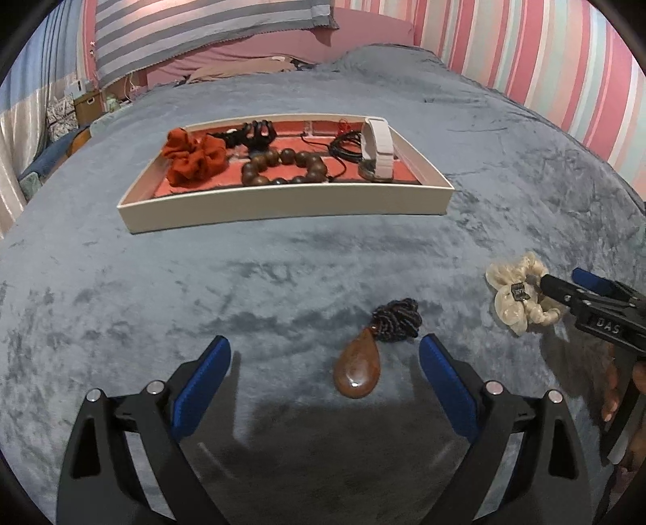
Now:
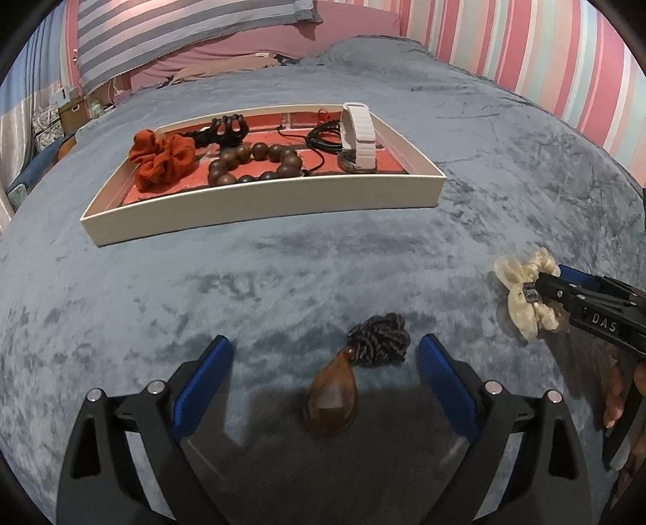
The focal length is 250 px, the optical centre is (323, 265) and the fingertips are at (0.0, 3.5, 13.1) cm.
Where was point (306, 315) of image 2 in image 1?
[336, 298]
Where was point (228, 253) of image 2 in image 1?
[265, 245]
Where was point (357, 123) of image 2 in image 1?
[378, 137]
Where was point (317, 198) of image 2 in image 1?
[342, 202]
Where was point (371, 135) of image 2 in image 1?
[390, 147]
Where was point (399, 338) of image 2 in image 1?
[414, 317]
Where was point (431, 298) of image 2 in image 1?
[439, 290]
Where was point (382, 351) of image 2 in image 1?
[400, 328]
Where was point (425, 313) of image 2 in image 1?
[433, 302]
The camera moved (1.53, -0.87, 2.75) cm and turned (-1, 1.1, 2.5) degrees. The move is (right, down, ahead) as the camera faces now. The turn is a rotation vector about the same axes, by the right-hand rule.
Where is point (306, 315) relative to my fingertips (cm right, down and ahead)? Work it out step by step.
Same point in image 1: (336, 298)
Lens distortion: small
With the camera's turn undone = (336, 298) rotated by (1, -1.1, -2.5) degrees = (332, 293)
Shift in x = 332 - 306 = 26 px
Pixels from centre = 332 - 323 = 9 px
Depth = (focal length * move right - pixels from centre * move ahead) / shift = (250 * 1.53 - 9 * 2.75) / 26 = (382.5 - 24.75) / 26 = 357.75 / 26 = 13.8 cm
Right of the camera = (x - centre x) * depth / focal length = (306 - 323) * 13.8 / 250 = -0.9 cm
Down from the camera = (y - centre y) * depth / focal length = (315 - 265) * 13.8 / 250 = 2.8 cm
From the fingertips = (right, down, depth) - fingertips = (-0.9, 2.8, 13.8) - (0.0, 3.5, 13.1) = (-0.9, -0.7, 0.7) cm
If I closed now, would that point be between the fingertips? maybe
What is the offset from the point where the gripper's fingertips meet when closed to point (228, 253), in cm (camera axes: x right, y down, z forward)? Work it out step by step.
Same point in image 1: (265, 245)
Lens distortion: too large to triangulate
Estimated depth ≈ 16.0 cm
Right of the camera ≈ -6.4 cm
Down from the camera ≈ -0.8 cm
From the fingertips = (right, down, depth) - fingertips = (-6.4, -0.8, 16.0) - (0.0, 3.5, 13.1) = (-6.4, -4.3, 2.9) cm
If I closed now, would that point be between the fingertips? no
